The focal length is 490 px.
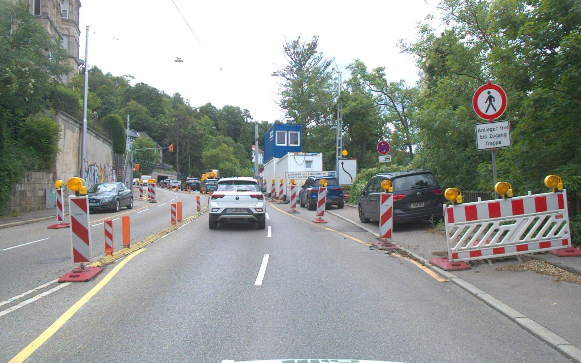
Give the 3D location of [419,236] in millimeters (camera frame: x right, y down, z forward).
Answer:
(3235, 1427, 12695)

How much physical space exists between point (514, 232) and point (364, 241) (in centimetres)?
351

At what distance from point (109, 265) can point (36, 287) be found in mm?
1940

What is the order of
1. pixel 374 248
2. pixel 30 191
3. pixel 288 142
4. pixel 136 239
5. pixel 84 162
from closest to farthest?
pixel 374 248, pixel 136 239, pixel 30 191, pixel 84 162, pixel 288 142

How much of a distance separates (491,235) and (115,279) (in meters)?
8.16

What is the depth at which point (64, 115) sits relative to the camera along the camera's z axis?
84.3 ft

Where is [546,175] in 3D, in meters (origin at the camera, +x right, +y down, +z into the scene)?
(5.21, -0.06, 10.15)

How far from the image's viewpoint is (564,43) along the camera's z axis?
8597mm

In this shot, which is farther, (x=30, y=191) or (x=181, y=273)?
(x=30, y=191)

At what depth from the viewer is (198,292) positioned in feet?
22.3

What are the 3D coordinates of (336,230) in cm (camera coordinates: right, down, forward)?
(127, 152, 1485)

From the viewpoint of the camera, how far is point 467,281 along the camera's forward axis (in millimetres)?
7249

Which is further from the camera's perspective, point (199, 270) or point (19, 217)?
point (19, 217)

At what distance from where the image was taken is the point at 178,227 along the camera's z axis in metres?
15.3

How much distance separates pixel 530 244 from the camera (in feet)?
27.5

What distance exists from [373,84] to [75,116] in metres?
19.3

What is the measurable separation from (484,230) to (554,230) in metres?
2.86

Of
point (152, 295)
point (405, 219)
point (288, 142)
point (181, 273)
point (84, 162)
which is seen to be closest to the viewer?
point (152, 295)

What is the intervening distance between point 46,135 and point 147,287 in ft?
61.8

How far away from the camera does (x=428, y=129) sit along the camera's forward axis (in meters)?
15.6

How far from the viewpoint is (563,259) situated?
7.82 m

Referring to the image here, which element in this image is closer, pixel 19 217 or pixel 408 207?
pixel 408 207

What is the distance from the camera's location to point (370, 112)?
37707 mm
